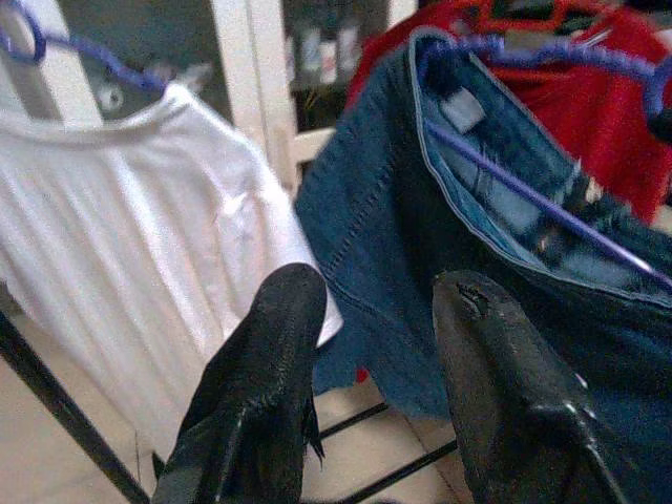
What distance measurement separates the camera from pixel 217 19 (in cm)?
72.8

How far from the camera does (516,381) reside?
0.203 feet

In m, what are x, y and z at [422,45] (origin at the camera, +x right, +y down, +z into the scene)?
(0.052, -0.126, 0.258)

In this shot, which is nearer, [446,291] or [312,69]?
[446,291]

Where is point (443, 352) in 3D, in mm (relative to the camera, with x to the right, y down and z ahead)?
(23, 21, 91)

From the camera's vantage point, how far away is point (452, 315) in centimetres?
8.5

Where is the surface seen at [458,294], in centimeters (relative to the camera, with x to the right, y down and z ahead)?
(2.3, 0.8, 8.3)

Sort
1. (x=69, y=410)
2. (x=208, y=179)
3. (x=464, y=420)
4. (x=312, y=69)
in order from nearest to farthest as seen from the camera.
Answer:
(x=464, y=420) → (x=208, y=179) → (x=69, y=410) → (x=312, y=69)

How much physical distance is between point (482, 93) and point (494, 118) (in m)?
0.018

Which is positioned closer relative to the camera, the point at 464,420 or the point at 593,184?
the point at 464,420

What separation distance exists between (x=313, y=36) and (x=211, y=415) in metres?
0.952

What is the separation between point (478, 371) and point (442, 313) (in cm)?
2.1

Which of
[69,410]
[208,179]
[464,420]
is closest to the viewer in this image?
[464,420]

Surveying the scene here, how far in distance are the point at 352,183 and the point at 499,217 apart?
10.6 cm

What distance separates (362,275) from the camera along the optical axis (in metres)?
0.348

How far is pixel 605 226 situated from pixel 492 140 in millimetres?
97

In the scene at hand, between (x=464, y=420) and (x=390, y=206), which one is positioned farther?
(x=390, y=206)

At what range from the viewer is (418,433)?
92.8 centimetres

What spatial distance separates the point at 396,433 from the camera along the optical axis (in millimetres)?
929

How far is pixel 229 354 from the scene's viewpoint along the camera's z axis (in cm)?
7.1

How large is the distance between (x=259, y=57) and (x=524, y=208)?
0.661 meters

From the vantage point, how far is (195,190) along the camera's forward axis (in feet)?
0.928

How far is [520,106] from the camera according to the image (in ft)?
0.908
